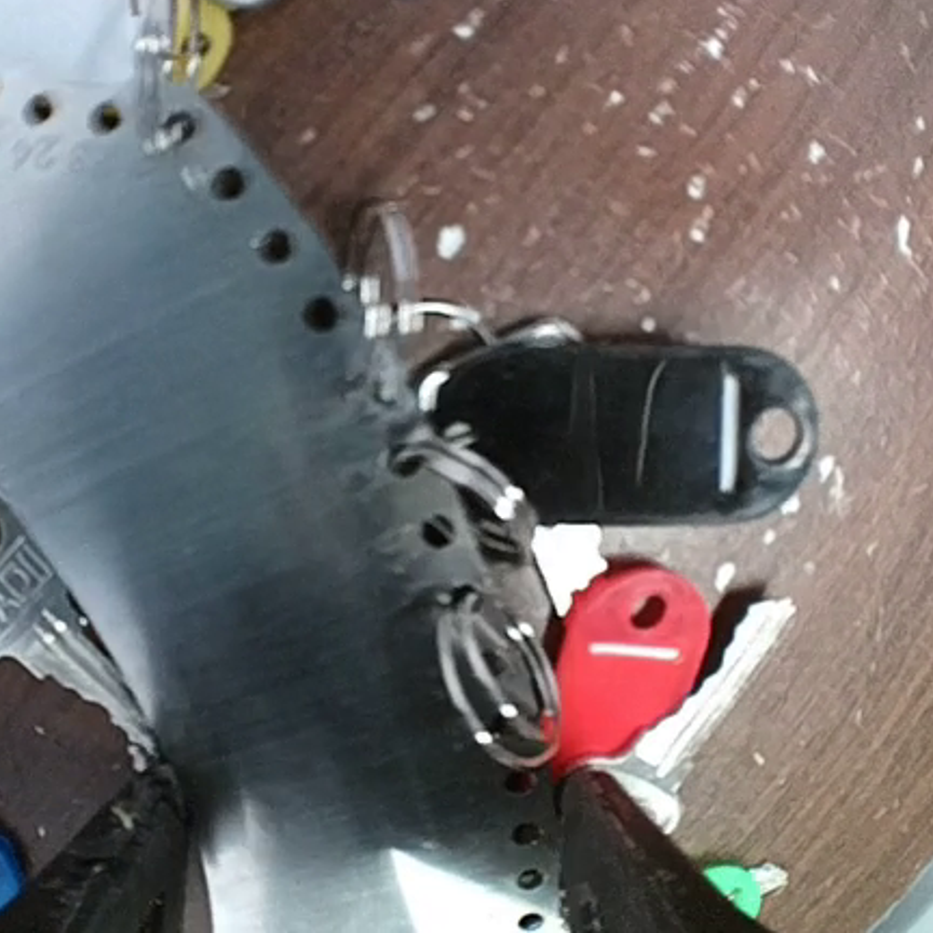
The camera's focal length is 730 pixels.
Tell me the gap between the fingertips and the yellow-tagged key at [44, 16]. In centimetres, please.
11.7 cm.
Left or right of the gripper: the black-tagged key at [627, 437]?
Right.
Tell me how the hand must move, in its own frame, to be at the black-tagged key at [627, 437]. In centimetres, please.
Right 3.0 cm; up 5.1 cm; forward 1.4 cm.
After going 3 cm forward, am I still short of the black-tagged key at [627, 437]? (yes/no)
No.
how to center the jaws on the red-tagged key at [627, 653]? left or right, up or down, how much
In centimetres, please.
Right 3.5 cm; up 2.1 cm.
